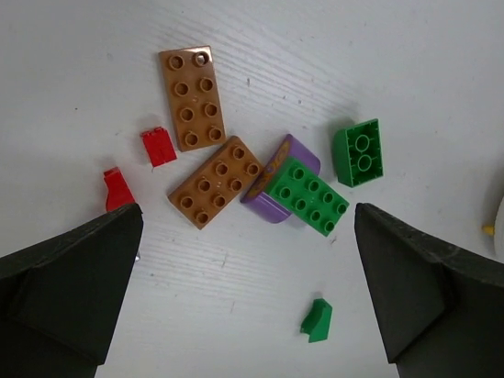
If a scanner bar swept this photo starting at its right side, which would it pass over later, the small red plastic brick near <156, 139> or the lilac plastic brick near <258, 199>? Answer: the small red plastic brick
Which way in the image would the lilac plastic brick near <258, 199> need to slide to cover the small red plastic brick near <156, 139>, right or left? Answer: left
